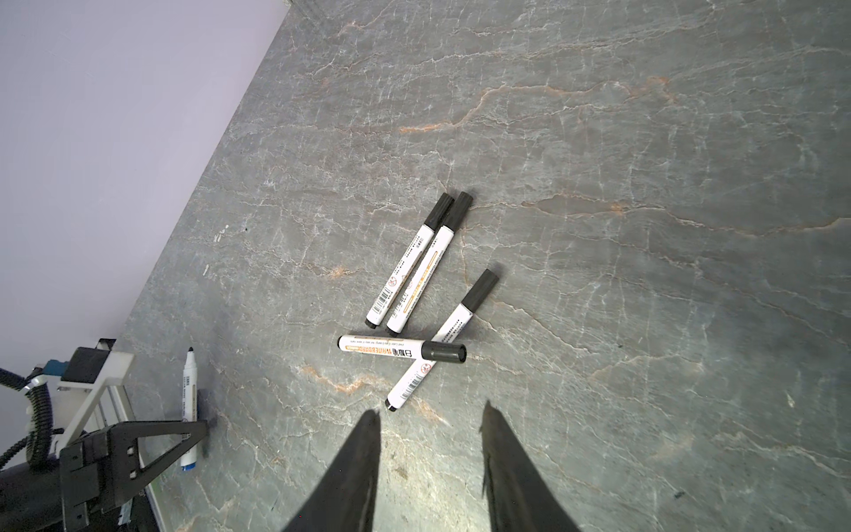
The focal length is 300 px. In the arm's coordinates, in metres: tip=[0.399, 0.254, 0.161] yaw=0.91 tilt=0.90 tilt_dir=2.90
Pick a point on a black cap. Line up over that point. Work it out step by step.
Black cap: pixel (480, 291)
Going straight down, the gripper lands at: (518, 390)
Error right in the image ≈ -0.021 m
Error up in the image ≈ 0.070 m
Image right, in the arm's axes = (cos(yaw), sin(yaw)) = (cos(0.91), sin(0.91)) = (0.614, 0.790)
Image up, in the arm's axes = (-sin(yaw), cos(yaw)) = (-0.790, 0.614)
Move = error right × image right + error up × image up = -0.021 × (0.614, 0.790) + 0.070 × (-0.790, 0.614) = (-0.068, 0.026) m
Goal = tip + move = (0.399, 0.254) + (-0.068, 0.026) = (0.331, 0.280) m
Length of the move = √((-0.068)² + 0.026²) = 0.073 m
Lined up to begin with (within 0.02 m)? 0.073 ≥ 0.02, so no
